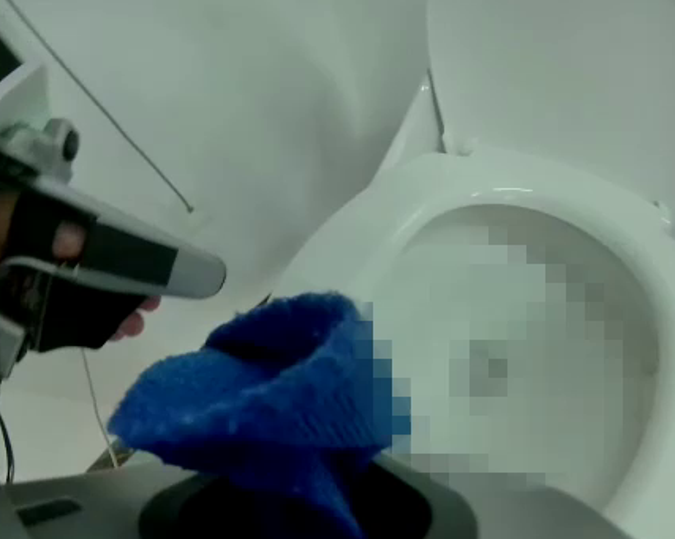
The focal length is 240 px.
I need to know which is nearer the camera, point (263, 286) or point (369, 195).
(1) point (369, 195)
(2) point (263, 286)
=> 1
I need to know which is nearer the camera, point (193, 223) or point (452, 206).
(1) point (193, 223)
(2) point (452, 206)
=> 2
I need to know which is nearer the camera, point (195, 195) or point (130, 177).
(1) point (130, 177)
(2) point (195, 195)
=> 1
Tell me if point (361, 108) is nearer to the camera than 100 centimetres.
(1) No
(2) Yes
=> 2
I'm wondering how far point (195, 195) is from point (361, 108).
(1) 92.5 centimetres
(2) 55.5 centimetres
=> 2
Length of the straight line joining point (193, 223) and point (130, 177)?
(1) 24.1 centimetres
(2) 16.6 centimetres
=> 2
